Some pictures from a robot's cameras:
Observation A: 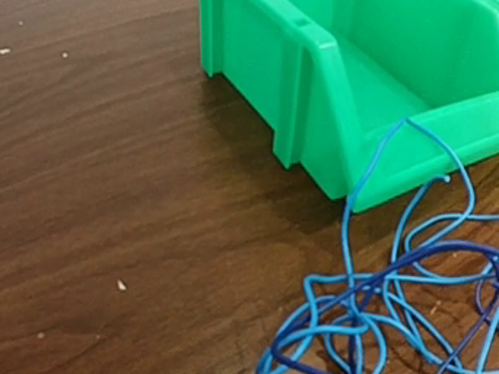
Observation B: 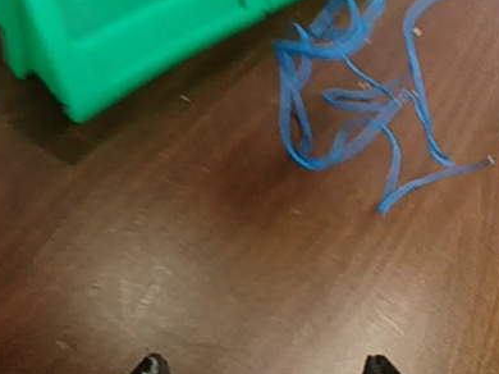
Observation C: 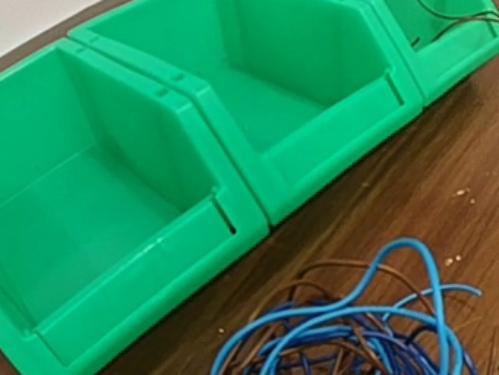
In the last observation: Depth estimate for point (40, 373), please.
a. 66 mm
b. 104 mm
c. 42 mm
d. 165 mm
d. 165 mm
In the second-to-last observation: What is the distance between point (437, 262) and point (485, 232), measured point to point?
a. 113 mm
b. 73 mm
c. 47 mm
c. 47 mm
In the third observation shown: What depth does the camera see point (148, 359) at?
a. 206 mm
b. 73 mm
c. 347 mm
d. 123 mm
a. 206 mm
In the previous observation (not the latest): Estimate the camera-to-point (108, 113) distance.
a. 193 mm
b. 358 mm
a. 193 mm
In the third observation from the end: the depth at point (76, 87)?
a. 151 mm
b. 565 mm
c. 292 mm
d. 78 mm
c. 292 mm
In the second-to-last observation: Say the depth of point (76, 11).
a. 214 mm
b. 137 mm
a. 214 mm
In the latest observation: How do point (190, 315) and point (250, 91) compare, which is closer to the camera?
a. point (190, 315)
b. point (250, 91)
a. point (190, 315)
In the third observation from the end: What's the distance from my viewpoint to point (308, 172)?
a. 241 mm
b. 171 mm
a. 241 mm
